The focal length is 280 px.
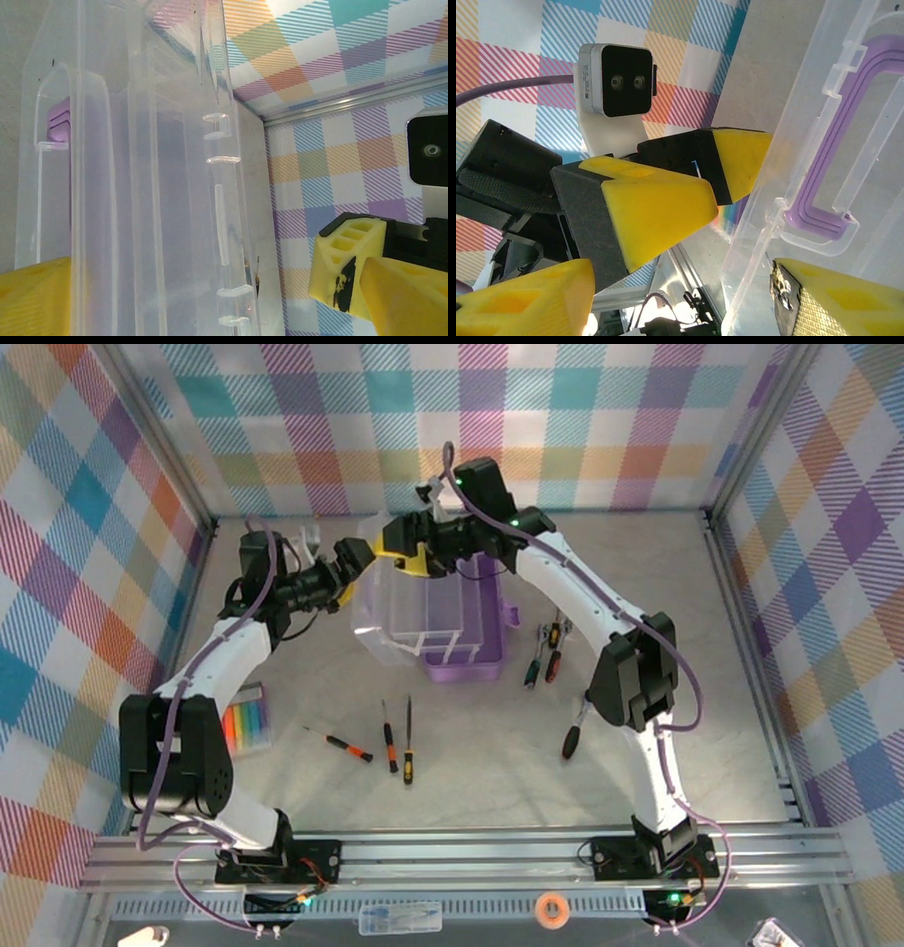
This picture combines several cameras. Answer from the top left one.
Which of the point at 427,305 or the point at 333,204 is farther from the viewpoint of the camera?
the point at 333,204

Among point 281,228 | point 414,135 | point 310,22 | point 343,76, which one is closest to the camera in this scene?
point 414,135

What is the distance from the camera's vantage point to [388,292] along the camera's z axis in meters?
0.080

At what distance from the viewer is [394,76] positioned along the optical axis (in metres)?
0.710

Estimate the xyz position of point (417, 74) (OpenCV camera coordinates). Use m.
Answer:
(0.515, -0.244, 0.707)

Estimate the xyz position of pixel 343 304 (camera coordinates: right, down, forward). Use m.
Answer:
(0.055, 0.060, 0.121)

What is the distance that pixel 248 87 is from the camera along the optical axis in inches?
27.53

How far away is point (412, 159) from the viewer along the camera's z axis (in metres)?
0.158

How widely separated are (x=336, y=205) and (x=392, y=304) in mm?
775

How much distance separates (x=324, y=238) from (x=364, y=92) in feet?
2.492

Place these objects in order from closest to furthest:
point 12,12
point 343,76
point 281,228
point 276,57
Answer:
point 12,12 < point 276,57 < point 343,76 < point 281,228

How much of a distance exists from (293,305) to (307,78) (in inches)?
25.37

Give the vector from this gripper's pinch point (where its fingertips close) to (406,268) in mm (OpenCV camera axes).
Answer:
(54, -6, -12)

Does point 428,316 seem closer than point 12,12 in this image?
Yes

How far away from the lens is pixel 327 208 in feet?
2.643

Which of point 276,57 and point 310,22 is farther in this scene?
point 276,57

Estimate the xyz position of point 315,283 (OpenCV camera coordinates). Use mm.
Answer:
(47, 57, 135)

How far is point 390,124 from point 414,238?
0.709 m

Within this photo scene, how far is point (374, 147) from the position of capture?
2.518ft

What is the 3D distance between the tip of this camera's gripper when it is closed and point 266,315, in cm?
64.3

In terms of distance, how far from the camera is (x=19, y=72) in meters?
0.249

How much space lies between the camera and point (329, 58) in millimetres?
603

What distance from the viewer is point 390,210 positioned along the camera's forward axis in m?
0.726

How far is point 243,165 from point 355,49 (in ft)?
1.151

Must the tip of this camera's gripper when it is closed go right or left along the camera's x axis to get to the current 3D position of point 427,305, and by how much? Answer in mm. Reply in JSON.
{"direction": "right", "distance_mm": 49}

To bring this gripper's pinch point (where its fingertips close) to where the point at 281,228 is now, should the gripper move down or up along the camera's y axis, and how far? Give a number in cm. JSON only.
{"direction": "down", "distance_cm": 15.2}

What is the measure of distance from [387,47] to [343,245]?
23.91 inches
